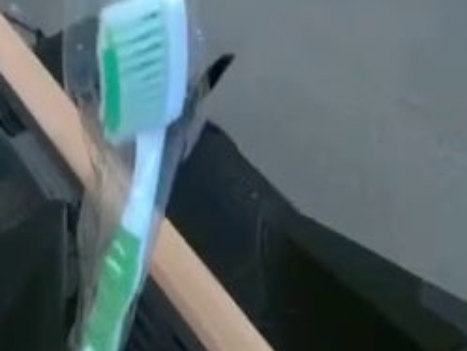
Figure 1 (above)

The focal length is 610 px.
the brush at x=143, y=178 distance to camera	0.14 m
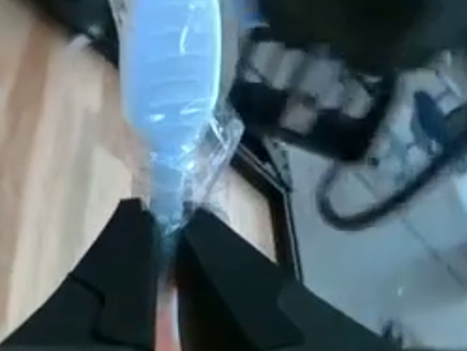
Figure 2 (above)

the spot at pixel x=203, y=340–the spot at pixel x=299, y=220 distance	0.65 m
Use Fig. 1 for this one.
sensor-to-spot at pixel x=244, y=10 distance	1.56 m
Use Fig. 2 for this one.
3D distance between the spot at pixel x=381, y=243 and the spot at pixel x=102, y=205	3.66 m
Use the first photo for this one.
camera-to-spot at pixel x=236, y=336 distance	0.26 m
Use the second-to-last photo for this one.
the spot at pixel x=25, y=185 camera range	0.19 m
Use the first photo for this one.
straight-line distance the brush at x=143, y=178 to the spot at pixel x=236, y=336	0.14 m
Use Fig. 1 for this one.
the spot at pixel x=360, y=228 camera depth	1.29 m
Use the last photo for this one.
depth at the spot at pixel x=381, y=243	3.97 m
